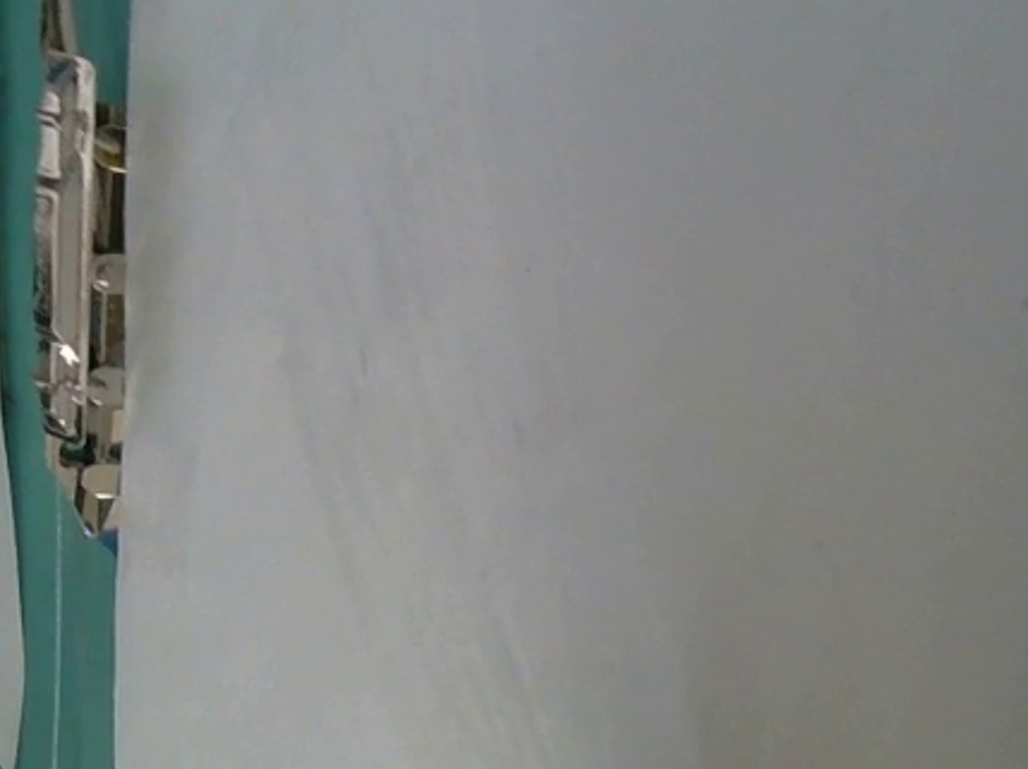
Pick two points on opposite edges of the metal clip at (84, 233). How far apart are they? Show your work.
Physical size ≈ 1.6 cm
Endpoints: (37, 233), (123, 233)
Apparent size = 123 - 37 = 86 px
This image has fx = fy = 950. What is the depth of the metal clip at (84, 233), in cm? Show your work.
Distance = focal length * physical size / apparent size = 950 * 1.6 / 86 = 17.7 cm
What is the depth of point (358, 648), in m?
0.176
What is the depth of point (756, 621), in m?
0.127
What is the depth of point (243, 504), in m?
0.187
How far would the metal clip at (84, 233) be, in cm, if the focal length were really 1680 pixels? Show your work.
Distance = focal length * physical size / apparent size = 1680 * 1.6 / 86 = 31.3 cm
